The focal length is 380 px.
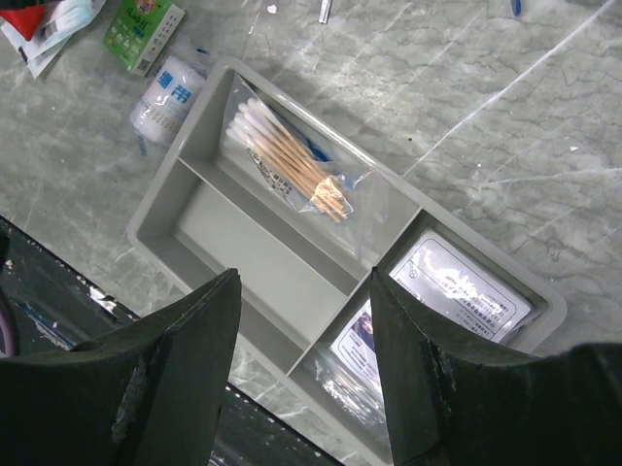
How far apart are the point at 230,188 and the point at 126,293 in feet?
0.469

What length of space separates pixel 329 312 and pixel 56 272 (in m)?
0.254

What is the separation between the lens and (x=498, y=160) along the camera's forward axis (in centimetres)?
21.7

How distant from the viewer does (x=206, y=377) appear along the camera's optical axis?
0.339 feet

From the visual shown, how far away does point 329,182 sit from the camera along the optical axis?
23.5 cm

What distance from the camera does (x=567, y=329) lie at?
0.215 metres

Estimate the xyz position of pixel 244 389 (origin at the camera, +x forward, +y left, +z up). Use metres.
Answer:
(0.288, 0.056, -0.120)

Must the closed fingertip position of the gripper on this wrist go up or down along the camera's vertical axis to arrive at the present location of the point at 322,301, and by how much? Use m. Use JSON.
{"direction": "down", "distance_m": 0.029}

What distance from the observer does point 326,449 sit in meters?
0.272

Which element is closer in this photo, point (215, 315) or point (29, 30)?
point (215, 315)

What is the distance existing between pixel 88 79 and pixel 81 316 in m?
0.201

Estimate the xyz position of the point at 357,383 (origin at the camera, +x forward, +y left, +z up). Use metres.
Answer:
(0.227, -0.023, -0.091)

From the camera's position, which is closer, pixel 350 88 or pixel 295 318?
pixel 350 88

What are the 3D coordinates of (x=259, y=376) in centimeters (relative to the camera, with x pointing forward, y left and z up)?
(28.3, 4.4, -10.8)

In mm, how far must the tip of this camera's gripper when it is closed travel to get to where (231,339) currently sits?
36

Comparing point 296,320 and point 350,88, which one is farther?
point 296,320

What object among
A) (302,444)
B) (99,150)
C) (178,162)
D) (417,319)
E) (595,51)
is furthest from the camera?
(99,150)

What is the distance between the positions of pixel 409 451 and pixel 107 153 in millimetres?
313

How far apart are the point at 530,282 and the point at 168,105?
0.776 ft

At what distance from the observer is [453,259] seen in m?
0.206

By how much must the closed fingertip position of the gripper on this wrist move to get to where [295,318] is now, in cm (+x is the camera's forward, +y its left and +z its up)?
(11.8, 1.0, -4.3)

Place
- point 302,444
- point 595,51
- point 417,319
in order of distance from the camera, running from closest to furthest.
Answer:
point 417,319
point 595,51
point 302,444

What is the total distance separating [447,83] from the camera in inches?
8.72

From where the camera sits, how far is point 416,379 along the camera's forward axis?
77 mm

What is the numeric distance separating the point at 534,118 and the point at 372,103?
0.091 metres

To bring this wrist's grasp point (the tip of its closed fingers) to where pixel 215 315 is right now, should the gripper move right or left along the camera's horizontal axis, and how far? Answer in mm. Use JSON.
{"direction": "left", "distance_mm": 25}

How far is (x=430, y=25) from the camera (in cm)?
22.1
